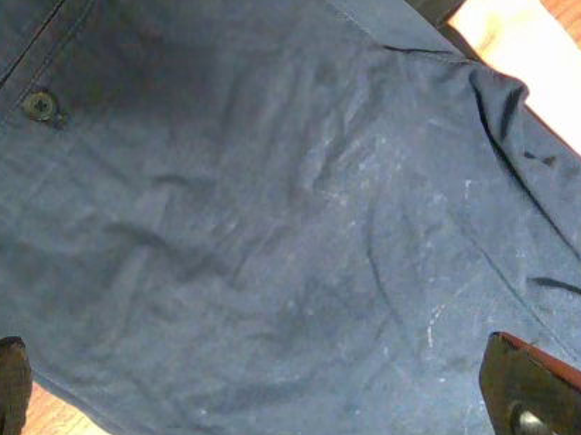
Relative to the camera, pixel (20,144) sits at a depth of 9 inches.
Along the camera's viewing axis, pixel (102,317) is 9 inches out.
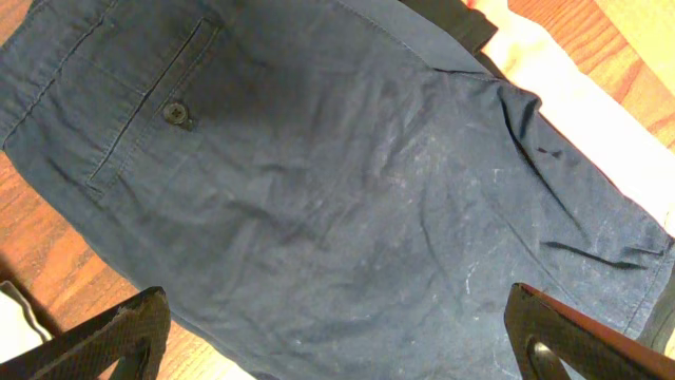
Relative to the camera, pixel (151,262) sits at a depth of 9 inches.
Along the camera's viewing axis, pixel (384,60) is 10 inches out.
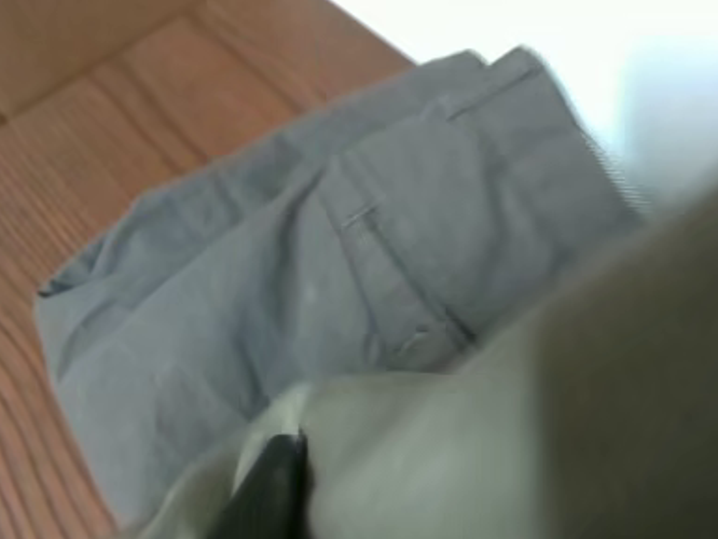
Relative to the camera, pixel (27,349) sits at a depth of 12 inches.
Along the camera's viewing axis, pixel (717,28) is 8 inches out.
